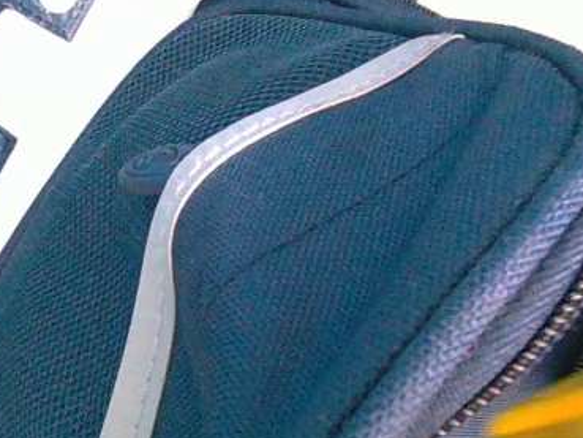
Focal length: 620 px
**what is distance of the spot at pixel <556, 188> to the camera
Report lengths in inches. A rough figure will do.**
3 inches

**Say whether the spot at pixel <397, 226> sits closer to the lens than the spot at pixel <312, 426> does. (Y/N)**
N

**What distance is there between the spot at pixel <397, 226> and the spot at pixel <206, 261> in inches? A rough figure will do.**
1 inch

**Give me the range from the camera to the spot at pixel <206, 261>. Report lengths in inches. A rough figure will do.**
4 inches

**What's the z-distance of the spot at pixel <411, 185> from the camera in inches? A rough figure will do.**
3 inches

